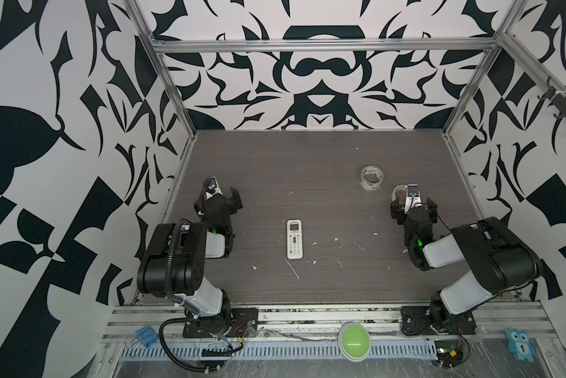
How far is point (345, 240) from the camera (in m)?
0.908
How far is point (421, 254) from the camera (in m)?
0.709
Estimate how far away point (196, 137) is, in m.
1.229
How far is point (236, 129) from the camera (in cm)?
126.2
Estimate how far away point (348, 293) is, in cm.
81.1
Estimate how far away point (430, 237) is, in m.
0.738
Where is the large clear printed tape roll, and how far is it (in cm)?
(367, 186), 100.8 cm
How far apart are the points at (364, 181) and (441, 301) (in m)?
0.455
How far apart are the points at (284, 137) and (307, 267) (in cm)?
58.9
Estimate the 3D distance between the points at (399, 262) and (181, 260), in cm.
66.8
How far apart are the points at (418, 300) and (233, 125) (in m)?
0.993
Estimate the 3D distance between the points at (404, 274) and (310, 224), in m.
0.336
